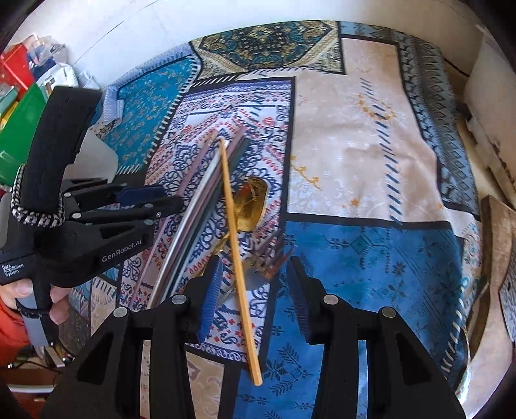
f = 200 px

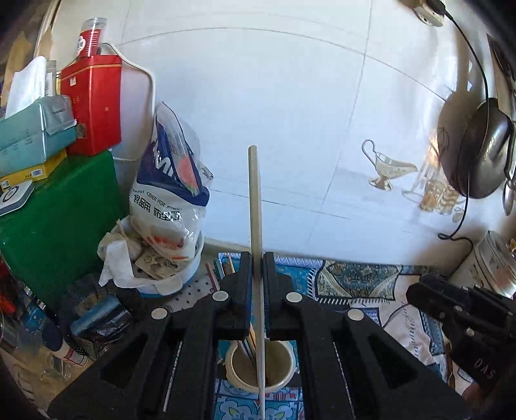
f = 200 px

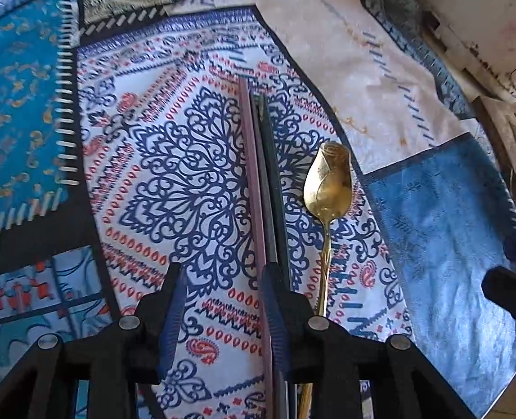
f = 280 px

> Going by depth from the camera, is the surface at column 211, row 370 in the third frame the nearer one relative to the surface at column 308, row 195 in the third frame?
Yes
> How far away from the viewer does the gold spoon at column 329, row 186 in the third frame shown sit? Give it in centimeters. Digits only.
16.1
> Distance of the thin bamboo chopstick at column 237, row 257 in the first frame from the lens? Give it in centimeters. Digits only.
15.9
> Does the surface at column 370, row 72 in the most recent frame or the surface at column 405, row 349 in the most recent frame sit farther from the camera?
surface at column 370, row 72 in the most recent frame
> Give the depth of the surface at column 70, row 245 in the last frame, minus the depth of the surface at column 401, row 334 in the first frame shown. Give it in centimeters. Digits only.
8.2
